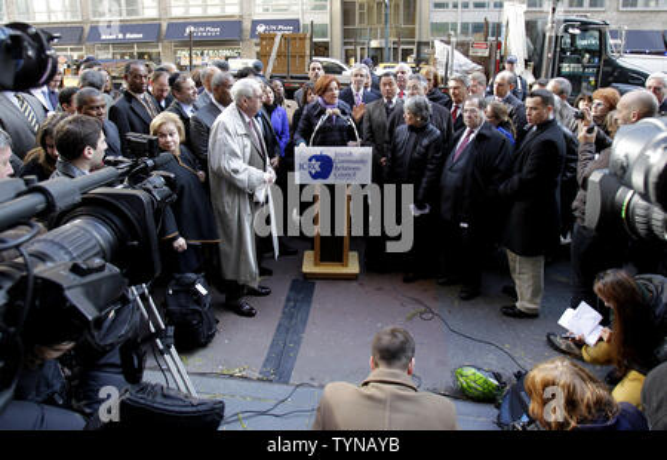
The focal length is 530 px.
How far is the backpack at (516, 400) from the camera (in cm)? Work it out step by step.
Edges: (517, 370), (528, 429)
Physical span ≈ 33.6 cm
Apparent span = sqrt((528 - 517)^2 + (429 - 370)^2) = 60 px
Distance = focal length * physical span / apparent span = 530 * 33.6 / 60 = 296.8 cm
